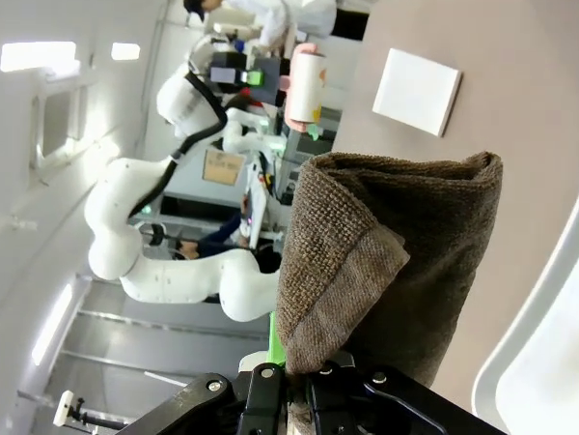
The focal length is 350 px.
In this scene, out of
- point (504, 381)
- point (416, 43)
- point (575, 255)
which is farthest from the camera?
point (416, 43)

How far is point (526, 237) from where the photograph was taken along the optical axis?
12.43 inches

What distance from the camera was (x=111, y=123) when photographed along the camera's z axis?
3.73 meters

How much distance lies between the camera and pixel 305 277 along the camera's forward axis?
4.23 inches

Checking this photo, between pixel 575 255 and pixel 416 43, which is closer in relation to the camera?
pixel 575 255

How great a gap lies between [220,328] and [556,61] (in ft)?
13.07

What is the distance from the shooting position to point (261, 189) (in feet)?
8.02

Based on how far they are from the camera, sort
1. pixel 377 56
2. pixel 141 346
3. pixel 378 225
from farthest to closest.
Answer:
pixel 141 346 → pixel 377 56 → pixel 378 225

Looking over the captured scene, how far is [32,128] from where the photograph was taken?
6.716ft

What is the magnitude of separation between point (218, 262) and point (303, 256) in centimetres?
78.7

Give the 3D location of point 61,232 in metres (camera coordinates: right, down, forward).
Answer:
(-2.134, 0.130, 2.825)

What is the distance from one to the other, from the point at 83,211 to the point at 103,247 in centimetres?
316.4

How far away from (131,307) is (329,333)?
4.04 metres

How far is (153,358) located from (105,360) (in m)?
0.51

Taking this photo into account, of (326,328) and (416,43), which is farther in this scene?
(416,43)

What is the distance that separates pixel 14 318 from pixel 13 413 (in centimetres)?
80.1

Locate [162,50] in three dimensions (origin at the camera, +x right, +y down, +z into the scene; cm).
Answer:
(-195.1, -259.3, 481.8)

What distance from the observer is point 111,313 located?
342.8 centimetres

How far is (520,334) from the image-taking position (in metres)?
0.28

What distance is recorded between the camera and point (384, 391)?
90mm

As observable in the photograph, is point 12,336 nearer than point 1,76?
No

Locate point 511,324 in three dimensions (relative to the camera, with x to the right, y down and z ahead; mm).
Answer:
(238, 112, 312)

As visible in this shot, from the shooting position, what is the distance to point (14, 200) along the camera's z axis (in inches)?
77.51
